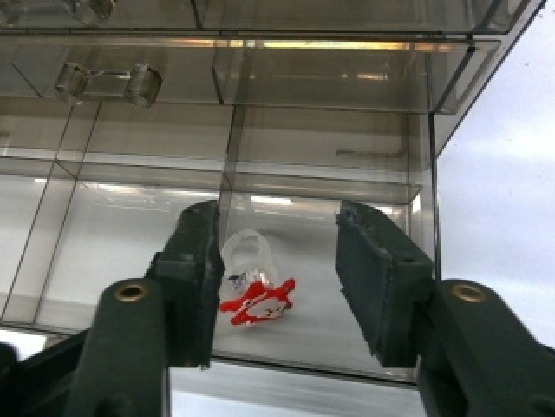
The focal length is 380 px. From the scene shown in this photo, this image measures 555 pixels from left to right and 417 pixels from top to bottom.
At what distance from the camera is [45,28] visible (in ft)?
0.340

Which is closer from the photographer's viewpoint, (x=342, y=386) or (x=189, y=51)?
(x=189, y=51)

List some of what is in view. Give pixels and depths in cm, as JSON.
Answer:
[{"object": "box", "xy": [141, 172], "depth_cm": 16.5}]

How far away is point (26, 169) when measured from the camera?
0.168 m

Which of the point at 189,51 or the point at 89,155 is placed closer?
the point at 189,51

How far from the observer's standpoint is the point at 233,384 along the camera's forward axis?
13.3cm

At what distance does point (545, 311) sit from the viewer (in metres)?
0.140

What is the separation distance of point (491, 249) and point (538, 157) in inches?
1.86

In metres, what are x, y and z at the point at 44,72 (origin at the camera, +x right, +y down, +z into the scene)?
(-0.080, -0.047, 0.123)

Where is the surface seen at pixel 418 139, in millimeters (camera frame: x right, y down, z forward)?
(58, -28, 161)

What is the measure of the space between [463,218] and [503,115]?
5.4 cm

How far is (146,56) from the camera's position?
0.112 m

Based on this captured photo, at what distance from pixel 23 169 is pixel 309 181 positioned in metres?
0.134

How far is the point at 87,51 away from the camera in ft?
0.367

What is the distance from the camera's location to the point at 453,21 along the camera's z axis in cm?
9.3

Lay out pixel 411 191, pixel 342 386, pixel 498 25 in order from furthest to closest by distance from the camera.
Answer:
pixel 411 191 → pixel 342 386 → pixel 498 25

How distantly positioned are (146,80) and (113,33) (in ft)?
0.054

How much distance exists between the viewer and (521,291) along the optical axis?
0.468ft
